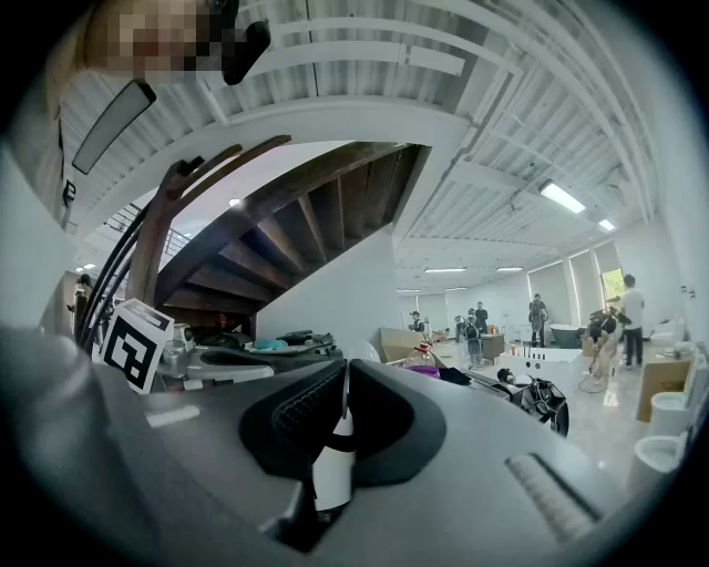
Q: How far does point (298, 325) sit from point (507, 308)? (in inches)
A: Around 191.1 inches.
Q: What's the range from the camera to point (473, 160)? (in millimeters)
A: Around 1180 millimeters.
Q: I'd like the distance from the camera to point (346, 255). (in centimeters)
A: Around 204.5 centimeters.
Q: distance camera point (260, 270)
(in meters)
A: Around 1.274 meters.
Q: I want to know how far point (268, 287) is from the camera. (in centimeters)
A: Around 178.3 centimeters.
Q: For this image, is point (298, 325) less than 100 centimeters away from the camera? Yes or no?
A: No.
